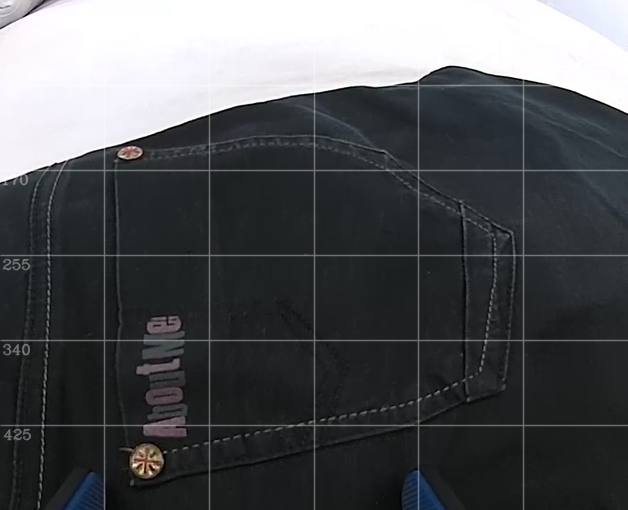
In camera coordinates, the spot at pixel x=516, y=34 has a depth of 426 mm.
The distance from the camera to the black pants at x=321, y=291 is 136 mm.
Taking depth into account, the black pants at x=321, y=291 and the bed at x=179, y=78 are 237 mm apart.
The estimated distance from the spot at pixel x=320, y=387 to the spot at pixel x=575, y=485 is 86 mm.
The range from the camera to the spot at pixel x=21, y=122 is 270 mm.
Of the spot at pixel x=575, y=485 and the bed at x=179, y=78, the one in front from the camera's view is the spot at pixel x=575, y=485.
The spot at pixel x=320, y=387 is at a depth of 116 mm.
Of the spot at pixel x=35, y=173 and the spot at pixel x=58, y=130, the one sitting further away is the spot at pixel x=58, y=130.
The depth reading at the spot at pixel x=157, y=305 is 128 mm.
